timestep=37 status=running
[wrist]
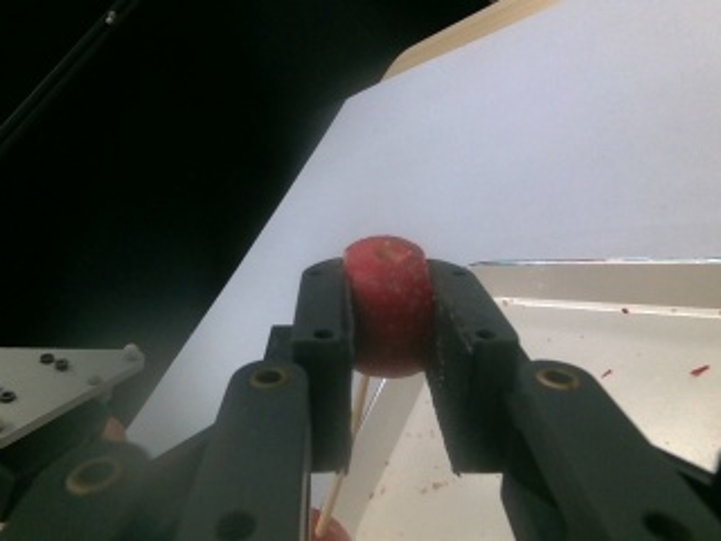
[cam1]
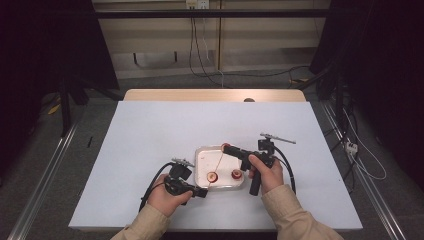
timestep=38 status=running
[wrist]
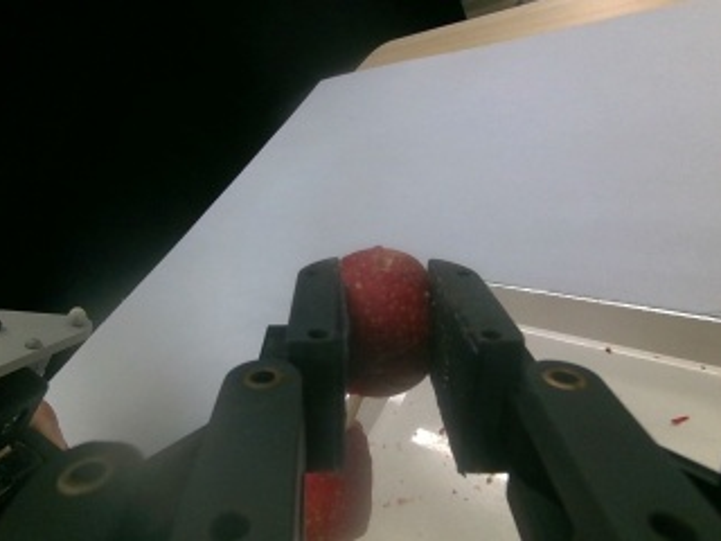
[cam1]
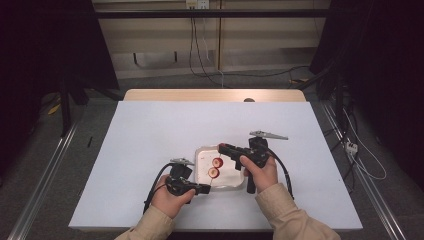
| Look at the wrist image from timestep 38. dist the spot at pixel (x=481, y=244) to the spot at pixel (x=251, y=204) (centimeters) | 25.5 |
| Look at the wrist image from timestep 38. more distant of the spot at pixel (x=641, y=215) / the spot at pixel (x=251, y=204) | spot at pixel (x=251, y=204) |
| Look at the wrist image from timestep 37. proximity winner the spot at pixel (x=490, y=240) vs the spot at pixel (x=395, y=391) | spot at pixel (x=395, y=391) |
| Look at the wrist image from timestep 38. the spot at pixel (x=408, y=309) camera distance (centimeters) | 9.3 |
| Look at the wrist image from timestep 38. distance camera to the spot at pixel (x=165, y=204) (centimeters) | 99.8 |
